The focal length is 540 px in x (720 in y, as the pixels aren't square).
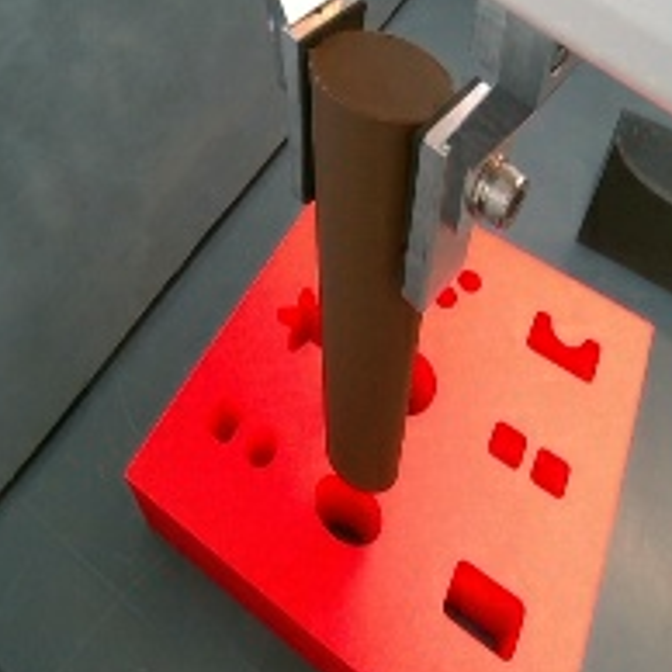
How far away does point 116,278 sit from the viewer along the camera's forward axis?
37.2 cm

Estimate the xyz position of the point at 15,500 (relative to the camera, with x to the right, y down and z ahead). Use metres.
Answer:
(-0.193, 0.075, 0.327)

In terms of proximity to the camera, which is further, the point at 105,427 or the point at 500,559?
the point at 105,427

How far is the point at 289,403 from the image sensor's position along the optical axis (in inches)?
12.03

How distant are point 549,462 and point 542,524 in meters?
0.035

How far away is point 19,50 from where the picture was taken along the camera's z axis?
0.337 meters

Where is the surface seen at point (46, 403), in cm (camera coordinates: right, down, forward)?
(-18.2, 3.2, 34.0)

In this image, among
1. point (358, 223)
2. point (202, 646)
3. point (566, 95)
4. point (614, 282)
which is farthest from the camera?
point (566, 95)

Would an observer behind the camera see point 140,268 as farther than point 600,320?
Yes

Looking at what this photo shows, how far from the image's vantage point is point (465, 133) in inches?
4.27

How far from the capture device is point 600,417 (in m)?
0.308

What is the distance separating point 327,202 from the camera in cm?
14.0

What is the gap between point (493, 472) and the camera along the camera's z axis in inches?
11.41

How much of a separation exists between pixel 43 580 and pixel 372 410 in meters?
0.228

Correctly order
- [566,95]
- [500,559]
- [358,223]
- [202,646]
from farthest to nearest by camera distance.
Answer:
[566,95], [202,646], [500,559], [358,223]

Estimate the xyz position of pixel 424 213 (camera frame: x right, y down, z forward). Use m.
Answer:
(0.020, -0.020, 0.120)

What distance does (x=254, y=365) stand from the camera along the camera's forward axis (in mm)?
317

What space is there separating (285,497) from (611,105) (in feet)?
1.472

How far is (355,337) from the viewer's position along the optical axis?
0.546 ft

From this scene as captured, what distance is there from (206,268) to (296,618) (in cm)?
22.6

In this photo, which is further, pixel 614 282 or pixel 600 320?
pixel 614 282

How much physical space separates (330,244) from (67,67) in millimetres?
294

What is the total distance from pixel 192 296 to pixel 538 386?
244 mm
